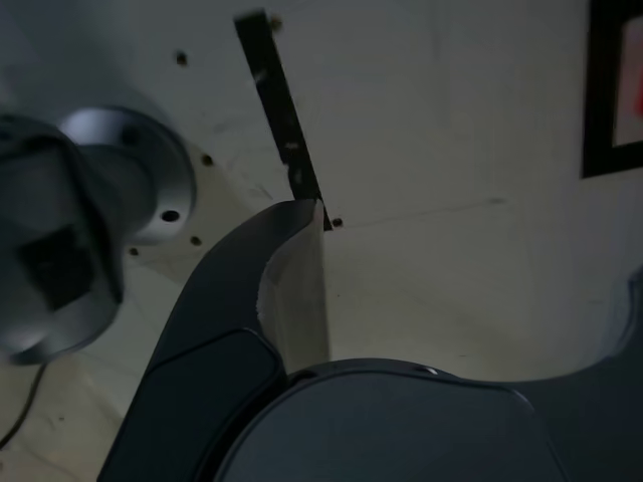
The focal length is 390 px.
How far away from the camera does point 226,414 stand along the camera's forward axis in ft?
0.199

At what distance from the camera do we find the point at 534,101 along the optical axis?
0.237 metres

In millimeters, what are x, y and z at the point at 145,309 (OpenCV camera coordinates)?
(-161, 63, 362)

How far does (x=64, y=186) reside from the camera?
19.3cm

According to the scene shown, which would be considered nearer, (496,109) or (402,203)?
(496,109)

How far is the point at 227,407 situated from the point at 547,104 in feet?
0.844

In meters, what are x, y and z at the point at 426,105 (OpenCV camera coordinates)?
(0.068, -0.085, 0.245)

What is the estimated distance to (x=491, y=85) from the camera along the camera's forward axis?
235mm

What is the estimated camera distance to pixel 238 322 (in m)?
0.074

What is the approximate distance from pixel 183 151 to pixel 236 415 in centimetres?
25.1

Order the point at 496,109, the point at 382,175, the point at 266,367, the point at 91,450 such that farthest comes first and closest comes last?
the point at 91,450, the point at 382,175, the point at 496,109, the point at 266,367

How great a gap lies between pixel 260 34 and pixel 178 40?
0.053 metres

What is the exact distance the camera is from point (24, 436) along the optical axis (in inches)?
19.65

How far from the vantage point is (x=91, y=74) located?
258 millimetres

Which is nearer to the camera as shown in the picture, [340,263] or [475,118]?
[475,118]

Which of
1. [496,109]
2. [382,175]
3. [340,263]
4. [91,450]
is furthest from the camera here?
[91,450]

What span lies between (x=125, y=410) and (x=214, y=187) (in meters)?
0.316

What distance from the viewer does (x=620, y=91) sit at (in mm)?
229

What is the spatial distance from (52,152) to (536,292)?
1.090 feet

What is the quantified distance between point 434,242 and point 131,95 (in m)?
0.237

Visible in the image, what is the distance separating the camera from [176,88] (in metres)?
0.257

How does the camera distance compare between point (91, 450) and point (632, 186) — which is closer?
point (632, 186)

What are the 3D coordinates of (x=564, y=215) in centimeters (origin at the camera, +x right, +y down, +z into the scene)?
(17.1, -1.8, 27.1)
